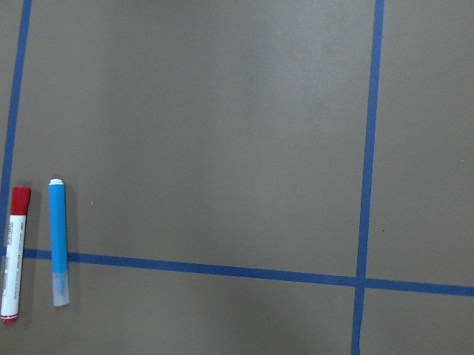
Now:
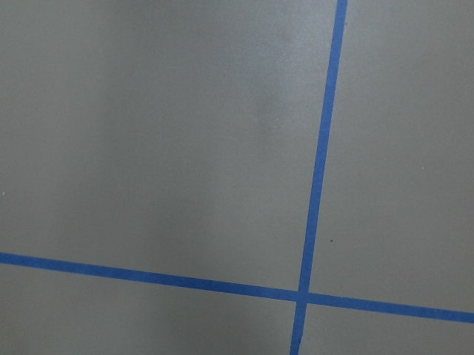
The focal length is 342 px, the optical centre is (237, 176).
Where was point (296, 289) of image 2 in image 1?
[354, 275]
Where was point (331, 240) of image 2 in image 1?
[383, 230]
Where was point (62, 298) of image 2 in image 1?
[147, 292]
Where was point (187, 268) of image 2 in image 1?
[255, 260]
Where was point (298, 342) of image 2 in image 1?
[359, 323]
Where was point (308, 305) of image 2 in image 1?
[366, 289]
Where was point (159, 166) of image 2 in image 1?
[225, 172]
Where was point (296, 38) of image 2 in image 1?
[339, 52]
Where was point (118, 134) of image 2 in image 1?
[188, 146]
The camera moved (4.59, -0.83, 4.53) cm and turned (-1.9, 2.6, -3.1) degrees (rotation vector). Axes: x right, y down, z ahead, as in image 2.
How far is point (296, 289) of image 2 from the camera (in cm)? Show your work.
Match in image 1: (354, 275)
Lens distortion: small
With the camera's turn undone = (354, 275) rotated by (1.9, -2.6, 3.1) degrees = (331, 267)
Parallax in x = 331 - 296 = 35 px
Pixels from centre = 331 - 237 = 94 px
Depth = (focal length * move right - pixels from centre * move ahead) / parallax = (342 * 4.59 - 94 * 4.53) / 35 = (1569.78 - 425.82) / 35 = 1143.96 / 35 = 32.7 cm
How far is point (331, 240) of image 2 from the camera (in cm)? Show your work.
Match in image 1: (383, 230)
Lens distortion: small
With the camera's turn undone = (383, 230) rotated by (1.9, -2.6, 3.1) degrees = (362, 225)
Parallax in x = 362 - 331 = 31 px
Pixels from centre = 362 - 237 = 125 px
Depth = (focal length * move right - pixels from centre * move ahead) / parallax = (342 * 4.59 - 125 * 4.53) / 31 = (1569.78 - 566.25) / 31 = 1003.53 / 31 = 32.4 cm
